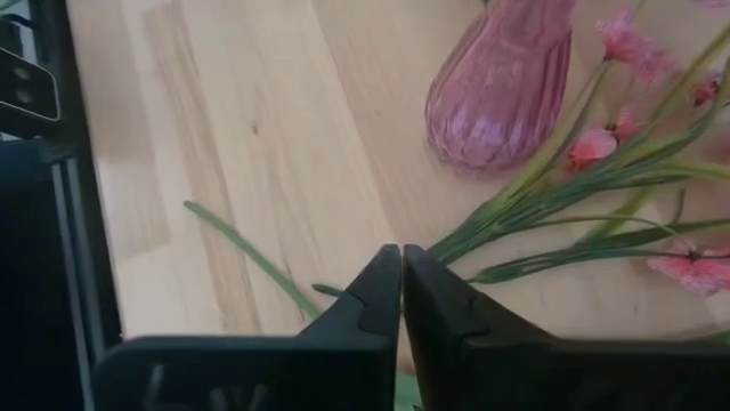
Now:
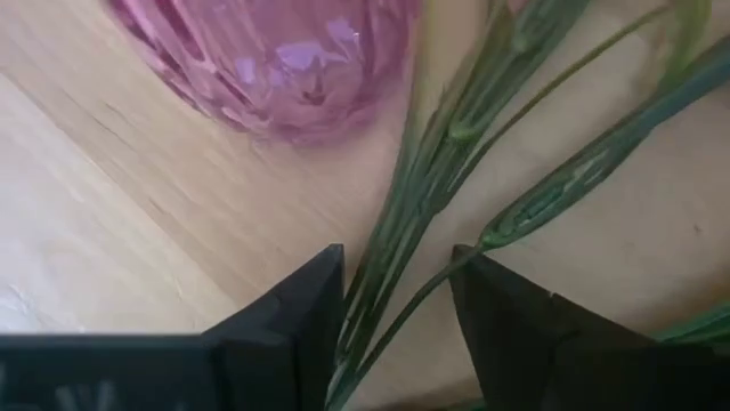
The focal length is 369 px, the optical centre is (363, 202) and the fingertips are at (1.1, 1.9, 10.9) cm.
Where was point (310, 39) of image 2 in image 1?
[500, 133]
